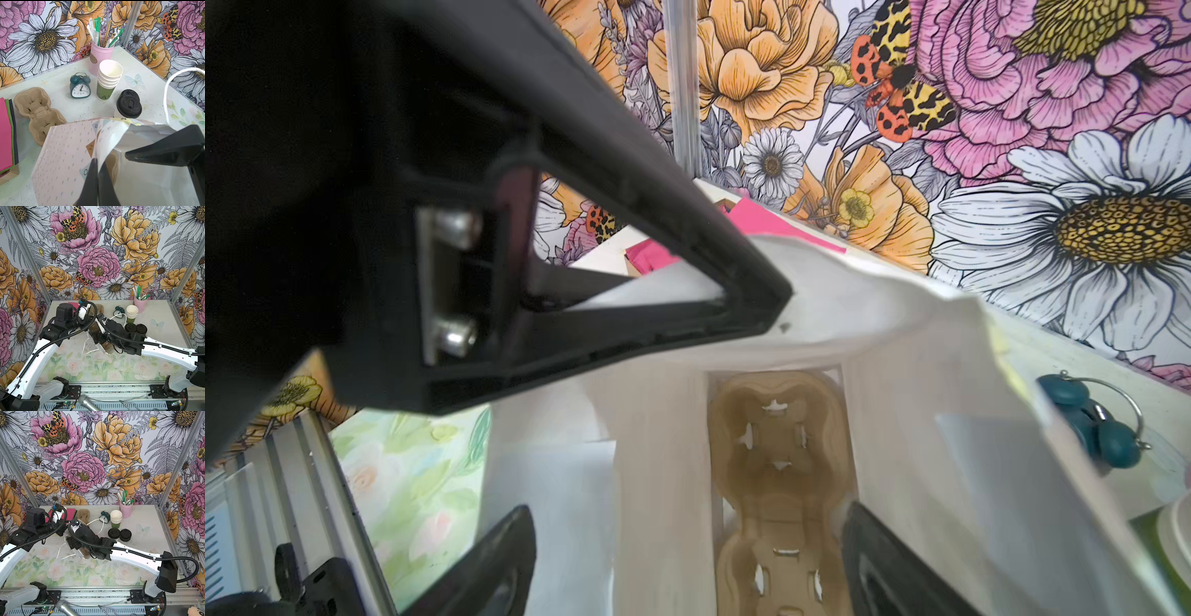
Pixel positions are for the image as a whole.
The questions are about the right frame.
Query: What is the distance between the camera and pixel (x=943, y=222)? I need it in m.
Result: 0.493 m
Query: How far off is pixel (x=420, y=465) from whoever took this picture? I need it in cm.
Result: 40.0 cm
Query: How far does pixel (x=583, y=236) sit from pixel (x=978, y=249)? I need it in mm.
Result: 631 mm
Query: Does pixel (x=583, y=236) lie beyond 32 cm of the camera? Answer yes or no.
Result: Yes
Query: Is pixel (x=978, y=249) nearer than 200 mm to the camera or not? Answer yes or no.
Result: No
